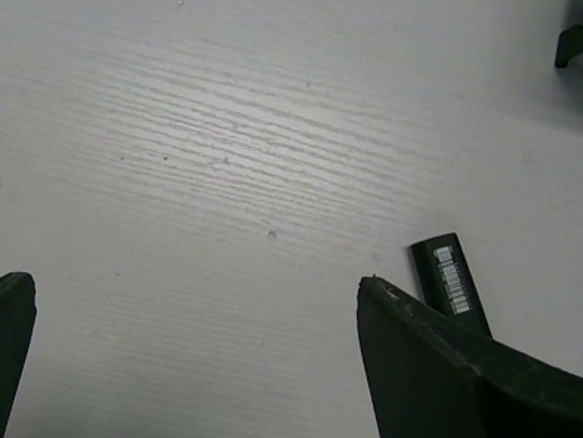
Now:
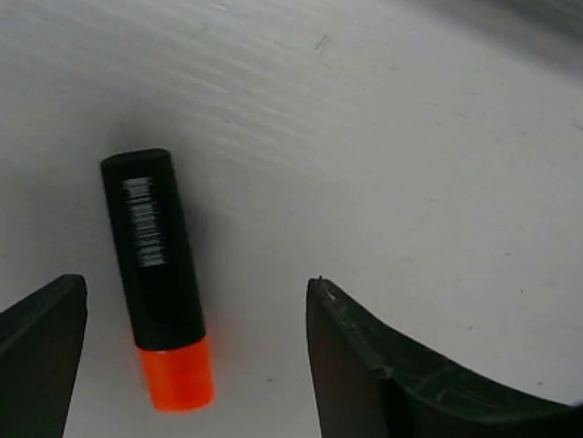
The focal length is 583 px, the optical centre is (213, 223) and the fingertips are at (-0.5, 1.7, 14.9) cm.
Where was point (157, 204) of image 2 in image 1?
[458, 265]
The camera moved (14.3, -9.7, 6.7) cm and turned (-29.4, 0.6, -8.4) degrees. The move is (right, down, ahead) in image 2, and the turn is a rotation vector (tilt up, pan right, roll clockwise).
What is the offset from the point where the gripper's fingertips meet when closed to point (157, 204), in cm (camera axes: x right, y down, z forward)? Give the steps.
Same point in image 1: (458, 265)
Lens distortion: small
Without the rotation = (458, 265) rotated by (29.4, -0.6, 8.4) degrees = (485, -10)
Shift in x = 485 - 157 = 328 px
Pixels from centre = 485 - 213 = 272 px
Depth = (focal length × move right - pixels from centre × move ahead) / shift = (583 × 14.3 - 272 × 6.7) / 328 = (8336.9 - 1822.4) / 328 = 6514.5 / 328 = 19.9 cm
Right of the camera = (x - centre x) × depth / focal length = (157 - 213) × 19.9 / 583 = -1.9 cm
Down from the camera = (y - centre y) × depth / focal length = (204 - 223) × 19.9 / 583 = -0.6 cm
Offset = (right, down, depth) - fingertips = (-1.9, -0.6, 19.9) - (-0.5, 1.7, 14.9) = (-1.4, -2.3, 5.0) cm
Between the fingers? no
